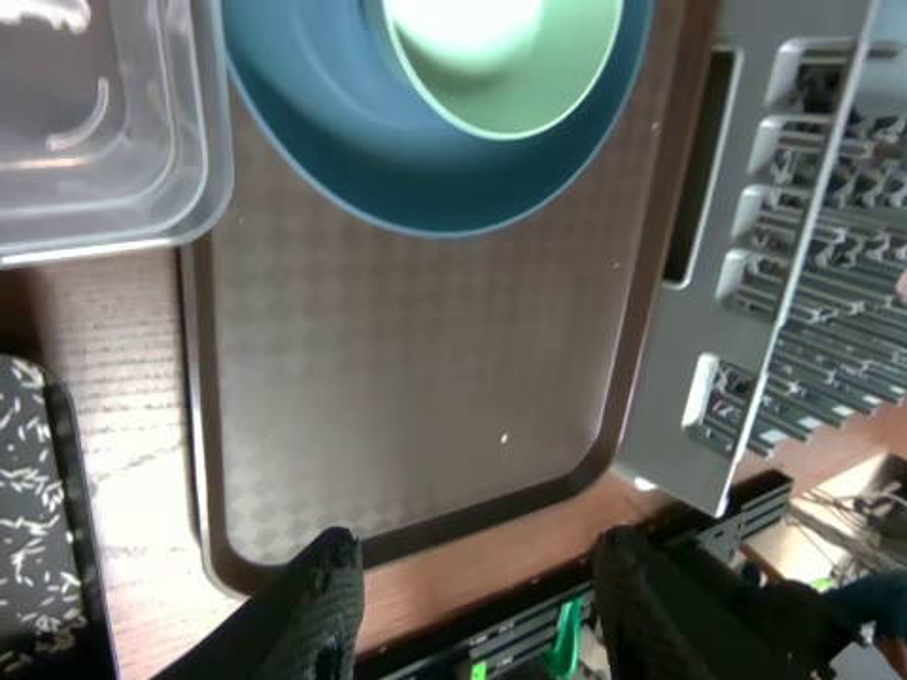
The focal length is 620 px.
Q1. Going 110 mm along the direction the fingers point: short of the dark blue plate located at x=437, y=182 still?
A1. yes

Q2. Does the robot need to move its hand up or down, as its camera sees things, to point at the pale green bowl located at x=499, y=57? Reply in plain English.
A2. Nudge it up.

Q3. Lateral offset direction of the pale green bowl relative to the TCP: left or right? Reply in plain English.
A3. Right!

Q4. State the distance between the gripper fingertips and the brown tray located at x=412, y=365. Reply in plain English.
A4. 256 mm, roughly.

Q5. What planar move lines the claw up with the dark blue plate, no forward motion? Reply in plain English.
A5. Adjust 17 mm to the left and 11 mm up.

